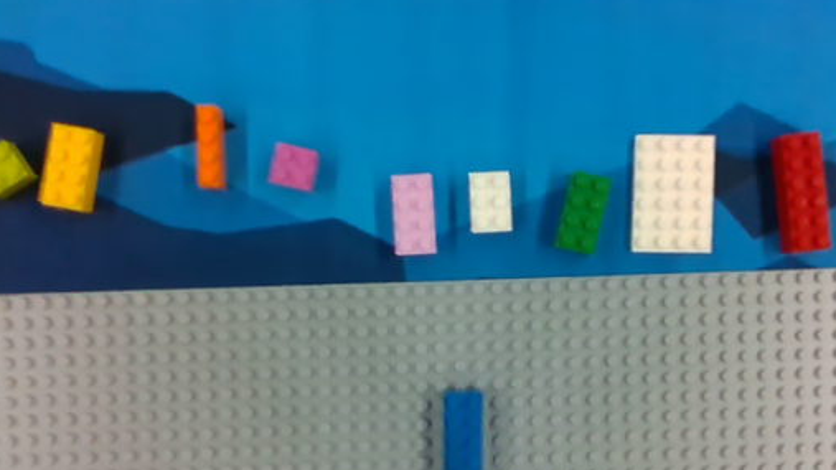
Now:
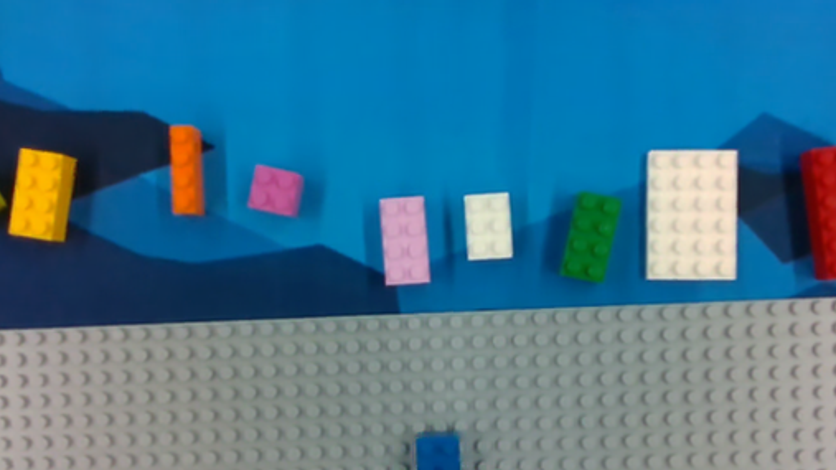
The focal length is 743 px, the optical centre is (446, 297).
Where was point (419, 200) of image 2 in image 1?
[428, 177]
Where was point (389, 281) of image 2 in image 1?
[400, 251]
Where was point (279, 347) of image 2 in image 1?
[294, 311]
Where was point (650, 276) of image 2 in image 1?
[635, 248]
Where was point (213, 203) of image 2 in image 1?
[235, 178]
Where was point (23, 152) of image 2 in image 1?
[56, 127]
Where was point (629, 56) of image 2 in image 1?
[616, 50]
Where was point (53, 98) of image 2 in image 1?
[82, 76]
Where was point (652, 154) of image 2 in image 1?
[639, 138]
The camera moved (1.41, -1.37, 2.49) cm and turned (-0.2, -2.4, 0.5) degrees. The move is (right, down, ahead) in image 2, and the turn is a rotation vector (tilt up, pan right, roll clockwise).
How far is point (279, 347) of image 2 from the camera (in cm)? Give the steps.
Same point in image 1: (294, 311)
Lens distortion: small
Without the rotation = (294, 311) rotated by (0.2, 2.4, -0.5) degrees = (326, 309)
Parallax in x = 326 - 279 = 47 px
Pixels from centre = 326 - 446 = -120 px
Depth = (focal length * move right - pixels from centre * move ahead) / parallax = (743 * 1.41 - (-120) * 2.49) / 47 = (1047.63 - (-298.8)) / 47 = 1346.43 / 47 = 28.6 cm
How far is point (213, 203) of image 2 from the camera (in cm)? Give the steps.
Same point in image 1: (235, 178)
Lens distortion: small
Without the rotation = (235, 178) rotated by (0.2, 2.4, -0.5) degrees = (267, 178)
Parallax in x = 267 - 213 = 54 px
Pixels from centre = 267 - 446 = -179 px
Depth = (focal length * move right - pixels from centre * move ahead) / parallax = (743 * 1.41 - (-179) * 2.49) / 54 = (1047.63 - (-445.71)) / 54 = 1493.34 / 54 = 27.7 cm
